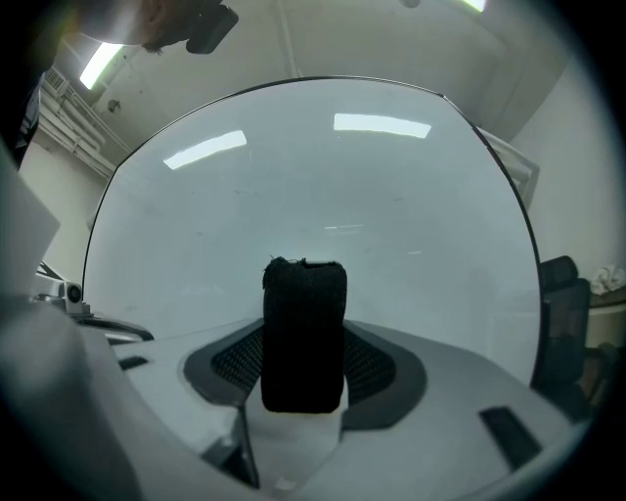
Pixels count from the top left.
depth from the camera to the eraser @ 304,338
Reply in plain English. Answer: The camera is separated from the eraser @ 304,338 by 8.8 cm.
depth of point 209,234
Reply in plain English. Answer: The camera is separated from point 209,234 by 15.6 cm.
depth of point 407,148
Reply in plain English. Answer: The camera is separated from point 407,148 by 17.5 cm.
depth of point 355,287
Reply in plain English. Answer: The camera is separated from point 355,287 by 13.1 cm.
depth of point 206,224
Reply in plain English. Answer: The camera is separated from point 206,224 by 16.0 cm.
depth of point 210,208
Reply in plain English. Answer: The camera is separated from point 210,208 by 16.6 cm.
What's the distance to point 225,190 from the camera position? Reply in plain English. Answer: Point 225,190 appears at a camera distance of 17.2 cm.
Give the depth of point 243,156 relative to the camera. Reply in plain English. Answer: The distance from the camera to point 243,156 is 18.8 cm.
